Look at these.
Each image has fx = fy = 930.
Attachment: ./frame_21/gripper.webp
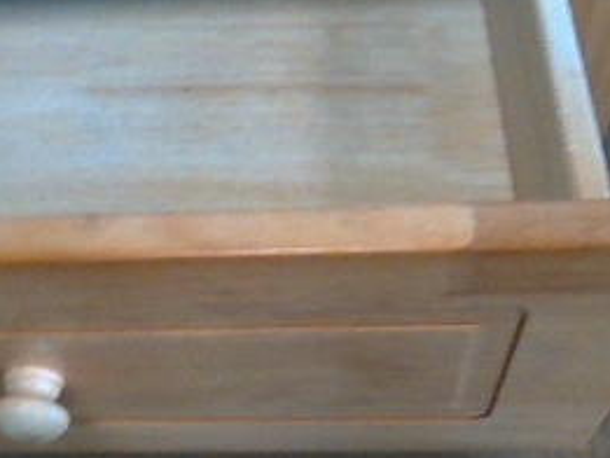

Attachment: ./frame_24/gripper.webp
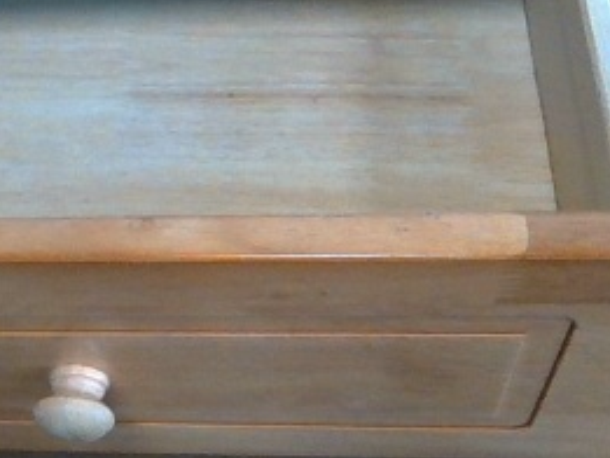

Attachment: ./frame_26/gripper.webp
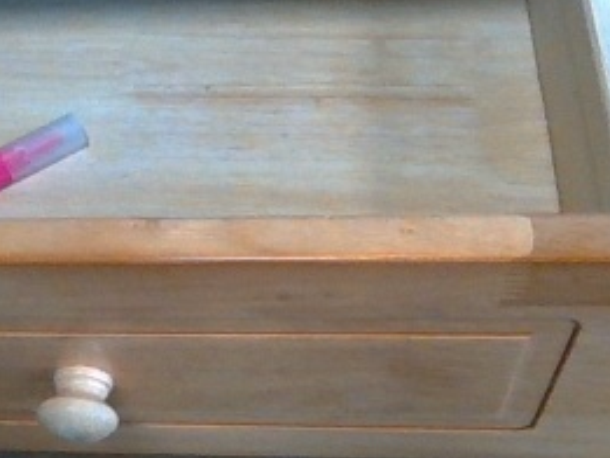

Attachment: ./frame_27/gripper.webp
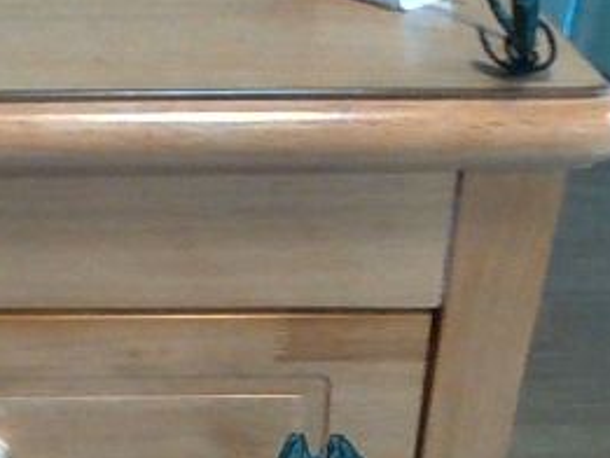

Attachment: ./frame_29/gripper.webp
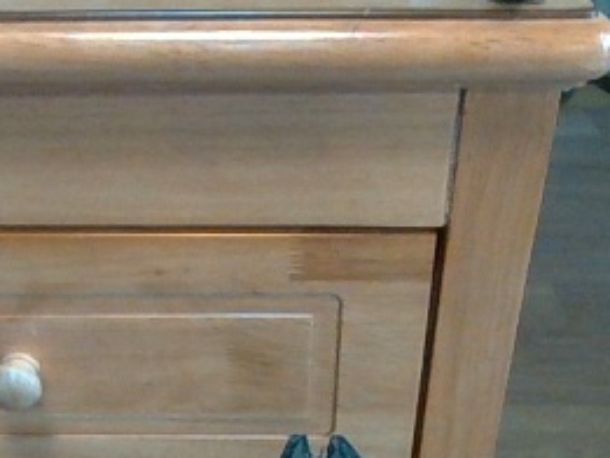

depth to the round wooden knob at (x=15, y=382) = 15.7 inches
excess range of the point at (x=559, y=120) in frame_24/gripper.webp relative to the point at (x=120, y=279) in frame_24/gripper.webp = 4.9 inches
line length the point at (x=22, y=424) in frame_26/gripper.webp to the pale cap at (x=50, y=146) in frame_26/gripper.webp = 5.0 inches
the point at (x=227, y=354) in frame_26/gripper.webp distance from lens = 10.8 inches
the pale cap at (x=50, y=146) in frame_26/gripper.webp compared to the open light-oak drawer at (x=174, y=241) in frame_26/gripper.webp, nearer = The open light-oak drawer
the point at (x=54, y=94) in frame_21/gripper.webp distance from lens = 15.9 inches
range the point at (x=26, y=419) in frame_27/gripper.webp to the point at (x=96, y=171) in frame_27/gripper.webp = 5.0 inches
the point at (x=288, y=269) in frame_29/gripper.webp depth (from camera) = 15.6 inches
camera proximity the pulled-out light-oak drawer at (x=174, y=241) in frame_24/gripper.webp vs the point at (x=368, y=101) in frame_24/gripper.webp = The pulled-out light-oak drawer at (x=174, y=241) in frame_24/gripper.webp
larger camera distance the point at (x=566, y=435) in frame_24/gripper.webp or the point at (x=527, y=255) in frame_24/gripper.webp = The point at (x=566, y=435) in frame_24/gripper.webp
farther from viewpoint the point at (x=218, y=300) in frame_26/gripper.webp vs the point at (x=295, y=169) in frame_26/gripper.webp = The point at (x=295, y=169) in frame_26/gripper.webp
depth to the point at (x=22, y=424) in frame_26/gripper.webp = 12.6 inches
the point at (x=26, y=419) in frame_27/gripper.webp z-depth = 15.0 inches
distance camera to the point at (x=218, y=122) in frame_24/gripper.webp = 15.8 inches
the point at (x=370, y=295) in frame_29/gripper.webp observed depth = 15.9 inches
